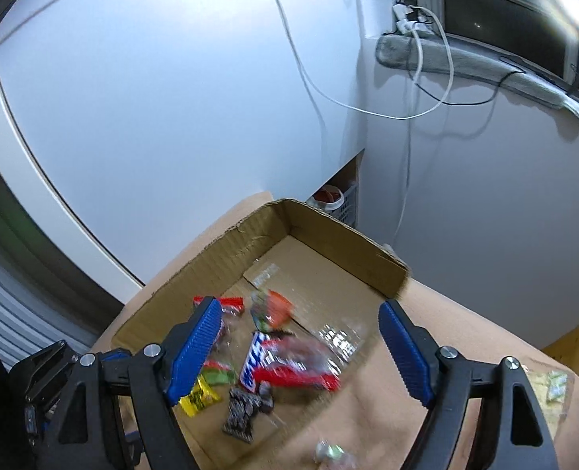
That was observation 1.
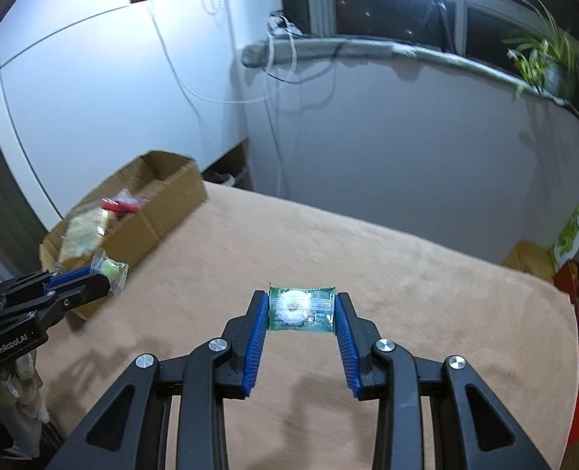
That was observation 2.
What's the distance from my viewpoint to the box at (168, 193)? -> 273 mm
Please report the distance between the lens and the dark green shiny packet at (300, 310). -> 116 mm
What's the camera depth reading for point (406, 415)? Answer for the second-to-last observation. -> 152 mm
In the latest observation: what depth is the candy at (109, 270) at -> 141 mm
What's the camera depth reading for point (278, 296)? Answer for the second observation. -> 121 mm
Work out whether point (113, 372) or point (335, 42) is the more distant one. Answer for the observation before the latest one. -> point (335, 42)
